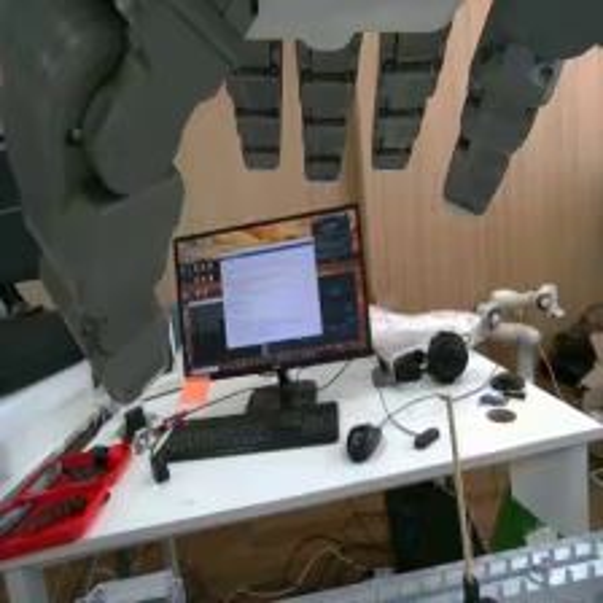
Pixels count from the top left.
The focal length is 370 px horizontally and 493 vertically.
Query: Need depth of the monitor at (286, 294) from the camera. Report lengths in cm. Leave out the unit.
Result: 103.1
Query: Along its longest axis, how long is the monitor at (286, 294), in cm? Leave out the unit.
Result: 51.7
